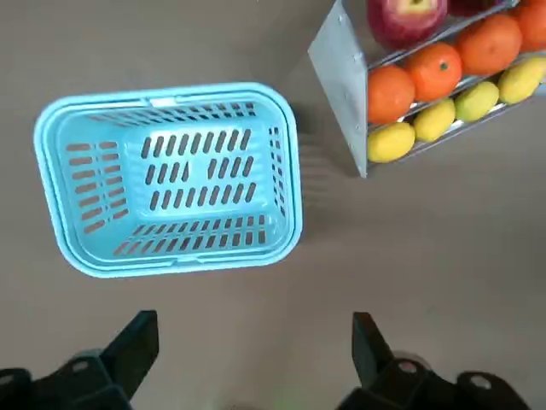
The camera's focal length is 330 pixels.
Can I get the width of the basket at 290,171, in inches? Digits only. 12.7
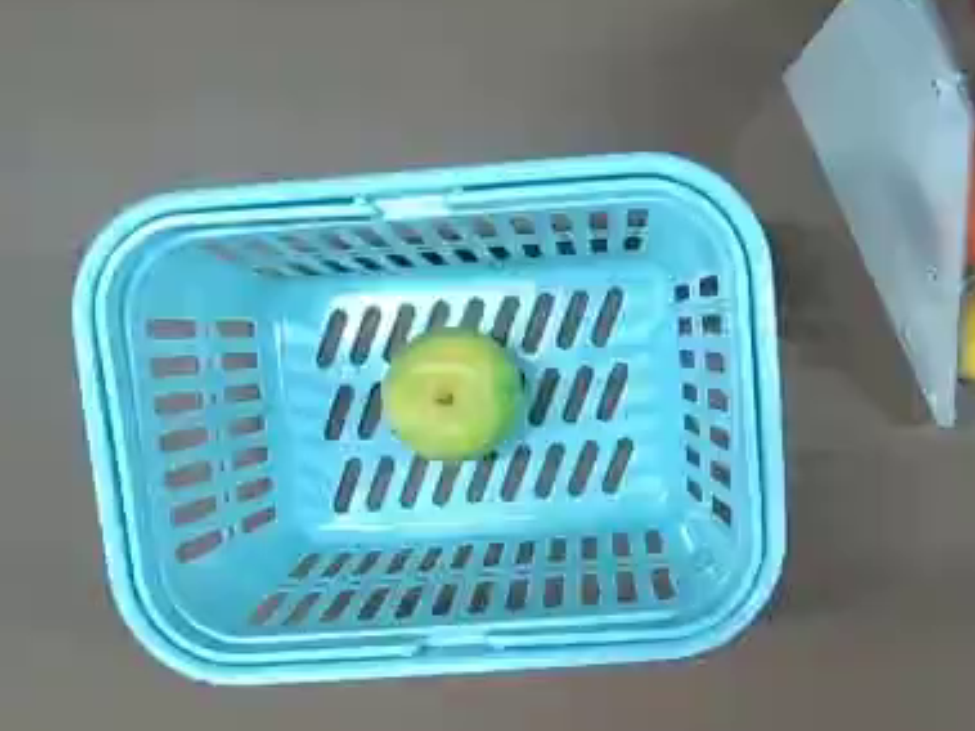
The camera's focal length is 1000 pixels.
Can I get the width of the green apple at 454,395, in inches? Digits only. 3.1
